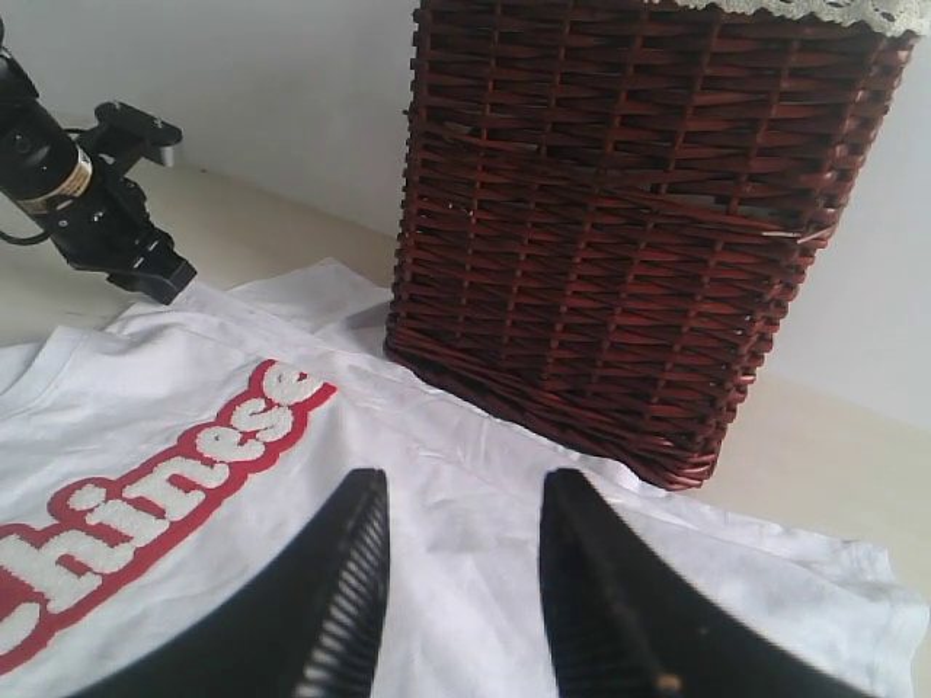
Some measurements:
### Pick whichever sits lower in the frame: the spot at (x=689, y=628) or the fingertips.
the spot at (x=689, y=628)

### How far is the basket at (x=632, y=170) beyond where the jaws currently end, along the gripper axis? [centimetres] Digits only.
32.8

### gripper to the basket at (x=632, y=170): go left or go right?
right

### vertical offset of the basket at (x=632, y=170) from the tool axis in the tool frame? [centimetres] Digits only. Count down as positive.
-0.6

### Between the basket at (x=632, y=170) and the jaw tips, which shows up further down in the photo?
the jaw tips

